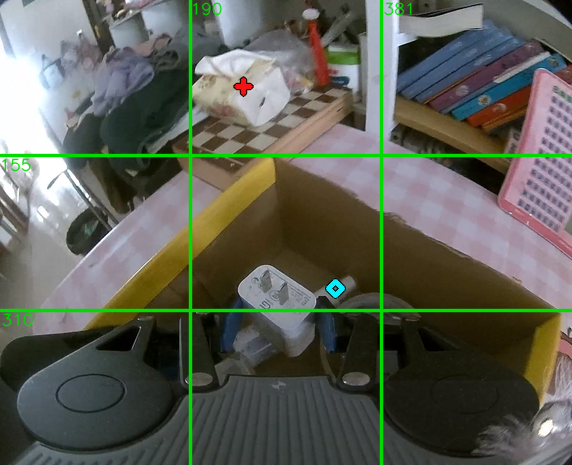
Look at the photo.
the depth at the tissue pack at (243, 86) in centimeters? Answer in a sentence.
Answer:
The depth of the tissue pack at (243, 86) is 30.8 centimeters.
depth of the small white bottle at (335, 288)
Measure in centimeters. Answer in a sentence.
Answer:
The small white bottle at (335, 288) appears at a camera distance of 22.0 centimeters.
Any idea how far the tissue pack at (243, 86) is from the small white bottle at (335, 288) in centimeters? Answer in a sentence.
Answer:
The vector from the tissue pack at (243, 86) to the small white bottle at (335, 288) has a length of 27.4 centimeters.
